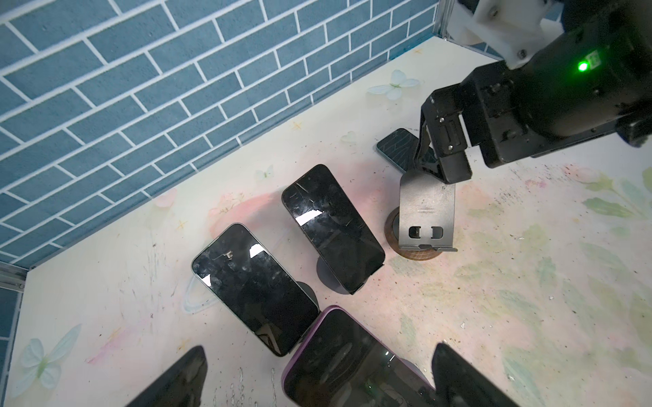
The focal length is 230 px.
Direction in the image for moving the purple phone at pixel (342, 370) to the purple case at pixel (333, 307)? Answer up or down. up
Would the purple phone at pixel (342, 370) need to move right to be level horizontally with the gripper, the gripper staying put? Reply YES or NO. NO.
In the camera image, which side of the purple case at pixel (333, 307) is the gripper on: left or right? left
